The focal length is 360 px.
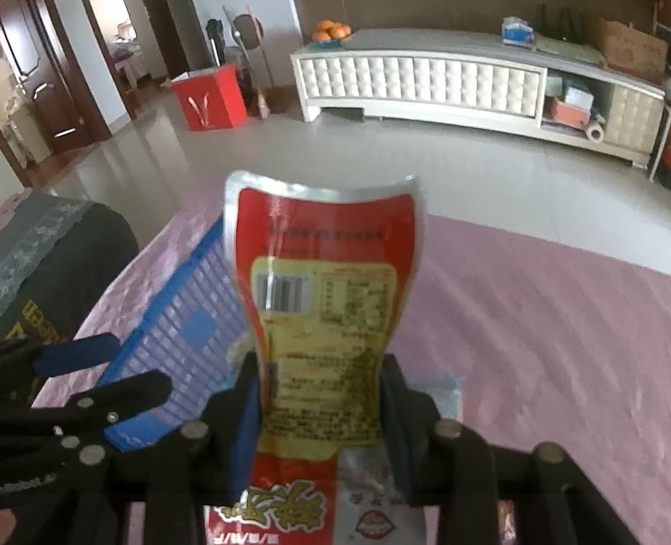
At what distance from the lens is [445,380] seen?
0.313 meters

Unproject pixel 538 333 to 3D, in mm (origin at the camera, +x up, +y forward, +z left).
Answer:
(-64, 325, -215)

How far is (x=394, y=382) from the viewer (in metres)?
0.101

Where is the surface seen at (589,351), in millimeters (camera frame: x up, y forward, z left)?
(-83, 297, -271)

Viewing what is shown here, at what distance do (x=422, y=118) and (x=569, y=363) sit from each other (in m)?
1.410

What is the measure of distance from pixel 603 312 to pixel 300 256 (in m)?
0.387

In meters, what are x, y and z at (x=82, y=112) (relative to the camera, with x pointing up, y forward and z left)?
(1.331, 2.131, 2.076)

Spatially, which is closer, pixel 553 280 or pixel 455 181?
pixel 553 280

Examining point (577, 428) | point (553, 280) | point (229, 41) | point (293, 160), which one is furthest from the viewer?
point (229, 41)

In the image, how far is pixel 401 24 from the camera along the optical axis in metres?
1.424

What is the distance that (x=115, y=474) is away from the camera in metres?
0.062

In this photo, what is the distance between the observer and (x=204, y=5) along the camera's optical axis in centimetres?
156.2

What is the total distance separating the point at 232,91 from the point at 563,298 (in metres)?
1.897

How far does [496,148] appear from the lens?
4.320ft

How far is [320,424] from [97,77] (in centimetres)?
313.7

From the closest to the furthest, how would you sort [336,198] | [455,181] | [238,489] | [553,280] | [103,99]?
[238,489] → [336,198] → [553,280] → [455,181] → [103,99]

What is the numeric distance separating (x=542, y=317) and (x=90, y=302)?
82.8 centimetres

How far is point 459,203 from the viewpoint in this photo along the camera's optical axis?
1.142 metres

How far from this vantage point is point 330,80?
147.8 cm

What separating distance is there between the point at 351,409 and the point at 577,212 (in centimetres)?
128.6

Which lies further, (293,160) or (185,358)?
(293,160)

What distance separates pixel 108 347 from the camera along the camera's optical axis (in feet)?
0.579

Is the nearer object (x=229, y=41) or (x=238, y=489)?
(x=238, y=489)
